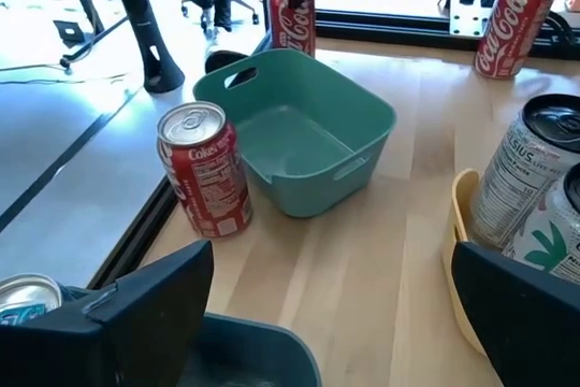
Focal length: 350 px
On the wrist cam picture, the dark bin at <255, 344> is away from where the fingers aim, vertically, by 11 cm down.
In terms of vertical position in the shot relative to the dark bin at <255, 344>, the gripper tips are further up.
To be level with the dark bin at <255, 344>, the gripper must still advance 8 cm.
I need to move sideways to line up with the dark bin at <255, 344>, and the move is 3 cm left.
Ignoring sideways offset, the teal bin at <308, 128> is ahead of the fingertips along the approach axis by 36 cm.
